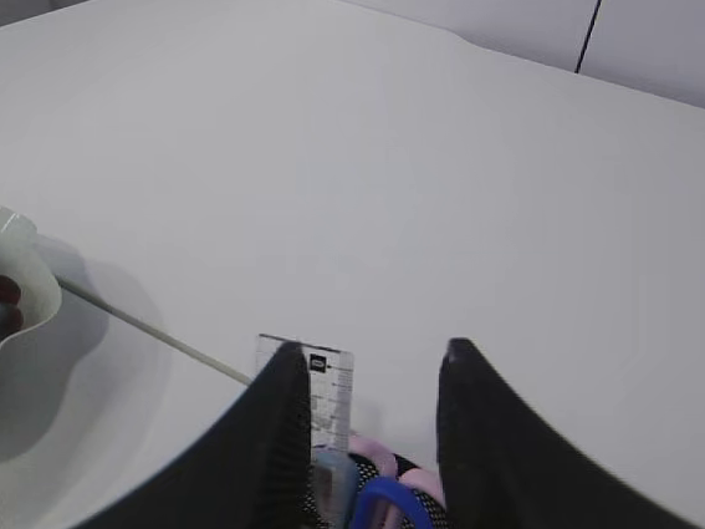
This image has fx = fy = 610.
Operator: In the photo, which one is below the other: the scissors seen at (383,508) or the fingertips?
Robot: The scissors seen at (383,508).
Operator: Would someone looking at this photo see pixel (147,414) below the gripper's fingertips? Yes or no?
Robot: Yes.
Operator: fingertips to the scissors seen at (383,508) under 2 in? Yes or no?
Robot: No.
